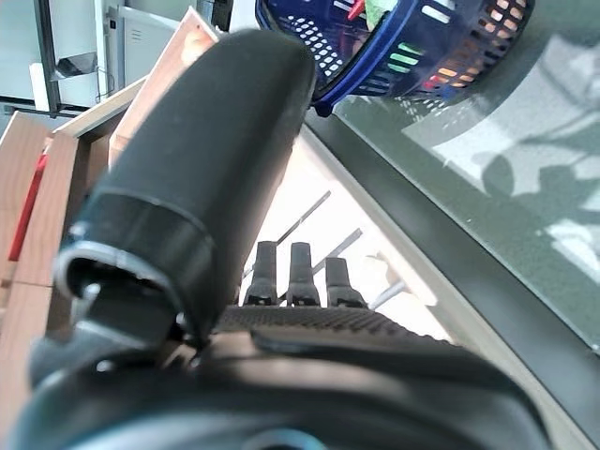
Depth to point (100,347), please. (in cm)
4.9 cm
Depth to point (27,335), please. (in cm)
34.5 cm
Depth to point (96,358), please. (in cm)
4.9 cm
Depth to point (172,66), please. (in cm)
62.8 cm
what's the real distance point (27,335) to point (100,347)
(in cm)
41.7 cm
